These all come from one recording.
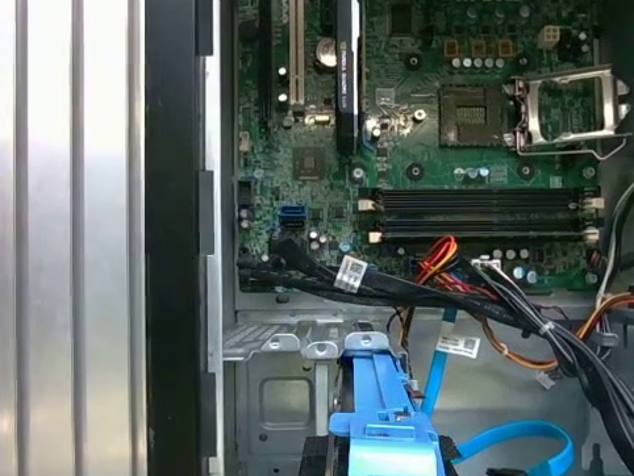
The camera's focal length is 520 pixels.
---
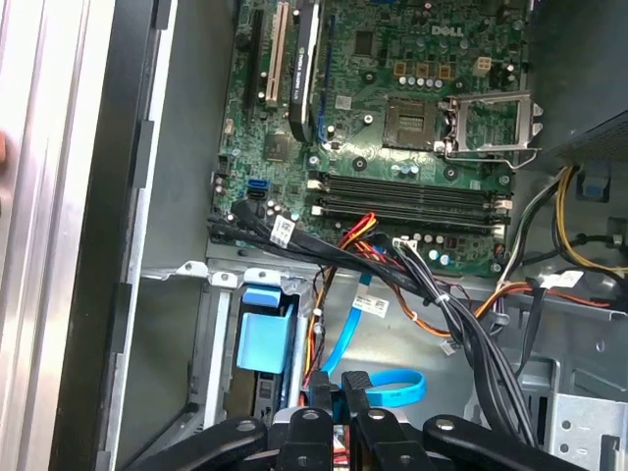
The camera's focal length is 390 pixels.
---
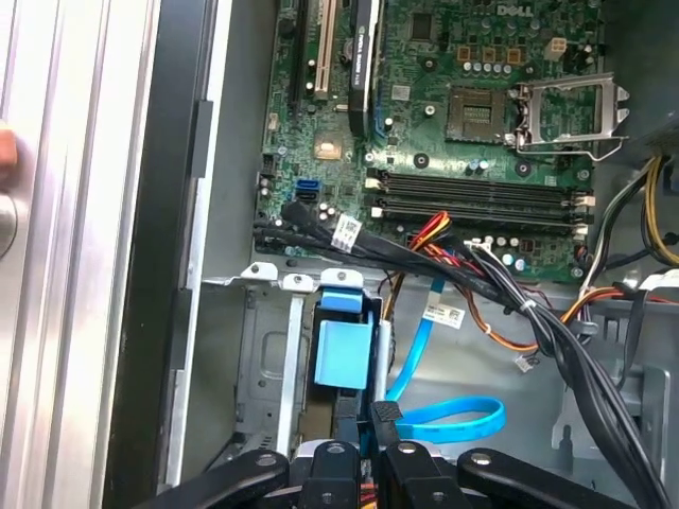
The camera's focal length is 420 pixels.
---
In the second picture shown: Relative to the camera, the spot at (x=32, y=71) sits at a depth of 369 mm.
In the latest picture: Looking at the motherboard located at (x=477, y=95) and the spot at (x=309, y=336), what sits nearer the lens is the spot at (x=309, y=336).
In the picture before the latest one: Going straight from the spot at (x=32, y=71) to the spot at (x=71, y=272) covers 197 mm.
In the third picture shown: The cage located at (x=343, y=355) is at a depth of 171 mm.
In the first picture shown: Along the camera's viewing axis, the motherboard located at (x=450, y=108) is 351 mm out.
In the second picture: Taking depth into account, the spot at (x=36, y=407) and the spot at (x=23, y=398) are 15 mm apart.
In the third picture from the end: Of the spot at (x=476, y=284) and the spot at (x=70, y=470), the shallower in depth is the spot at (x=476, y=284).
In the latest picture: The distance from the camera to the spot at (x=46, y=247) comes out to 349 mm.
